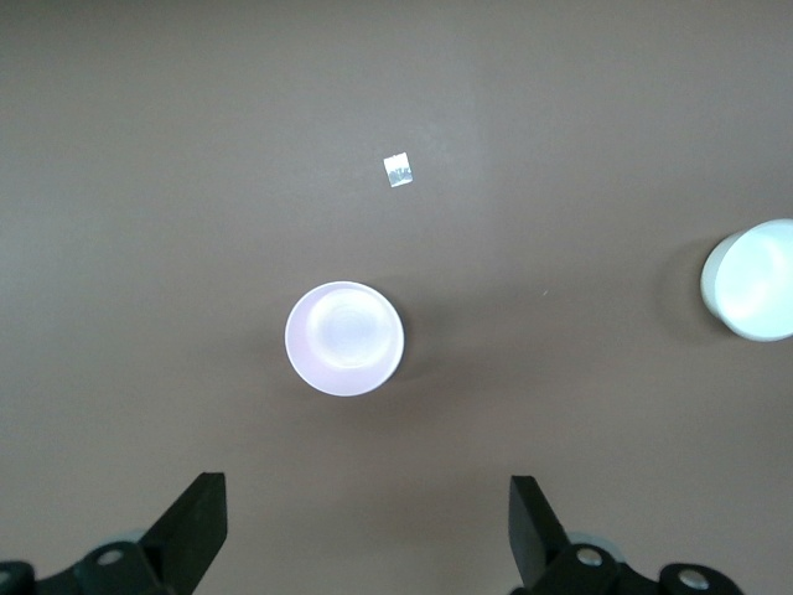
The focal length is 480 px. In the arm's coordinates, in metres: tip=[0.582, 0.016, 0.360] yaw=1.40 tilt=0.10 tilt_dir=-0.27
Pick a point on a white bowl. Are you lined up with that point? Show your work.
White bowl: pixel (345, 335)
Spot straight below the gripper: (393, 300)
Offset right in the picture ≈ -0.053 m
Offset up in the picture ≈ -0.035 m
Picture right, in the arm's axes = (cos(yaw), sin(yaw)) = (cos(1.40), sin(1.40)) = (0.170, 0.985)
Picture up, in the arm's axes = (-sin(yaw), cos(yaw)) = (-0.985, 0.170)
Move = offset right × picture right + offset up × picture up = -0.053 × (0.170, 0.985) + (-0.035) × (-0.985, 0.170) = (0.025, -0.058) m
New position = tip + move = (0.582, 0.016) + (0.025, -0.058) = (0.607, -0.042) m
Distance to move = √(0.025² + (-0.058)²) = 0.063 m
Lined up (within 0.02 m)? 0.063 ≥ 0.02, so no
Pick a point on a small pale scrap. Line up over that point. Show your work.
Small pale scrap: pixel (398, 166)
Spot straight below the gripper: (393, 300)
Offset right in the picture ≈ 0.009 m
Offset up in the picture ≈ 0.138 m
Picture right, in the arm's axes = (cos(yaw), sin(yaw)) = (cos(1.40), sin(1.40)) = (0.170, 0.985)
Picture up, in the arm's axes = (-sin(yaw), cos(yaw)) = (-0.985, 0.170)
Move = offset right × picture right + offset up × picture up = 0.009 × (0.170, 0.985) + 0.138 × (-0.985, 0.170) = (-0.134, 0.032) m
New position = tip + move = (0.582, 0.016) + (-0.134, 0.032) = (0.448, 0.048) m
Distance to move = √((-0.134)² + 0.032²) = 0.138 m
Lined up before moving (within 0.02 m)? 0.138 ≥ 0.02, so no
